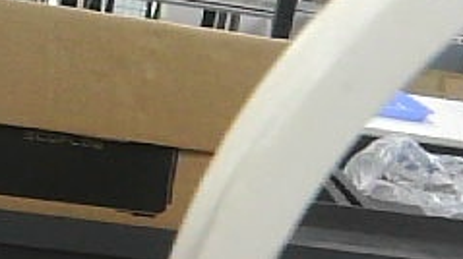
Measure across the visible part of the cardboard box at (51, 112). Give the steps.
True size ≈ 21.2 cm
Edges: (37, 211), (66, 8)
Apparent size = sqrt((66 - 37)^2 + (211 - 8)^2) = 205 px
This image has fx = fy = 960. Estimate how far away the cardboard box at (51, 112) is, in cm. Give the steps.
Distance from the camera = focal length * true size / apparent size = 960 * 21.2 / 205 = 99.3 cm
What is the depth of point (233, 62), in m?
0.985
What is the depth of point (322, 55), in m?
0.090
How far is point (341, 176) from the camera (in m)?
1.623
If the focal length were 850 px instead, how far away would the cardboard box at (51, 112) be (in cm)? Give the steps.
Distance from the camera = focal length * true size / apparent size = 850 * 21.2 / 205 = 87.9 cm
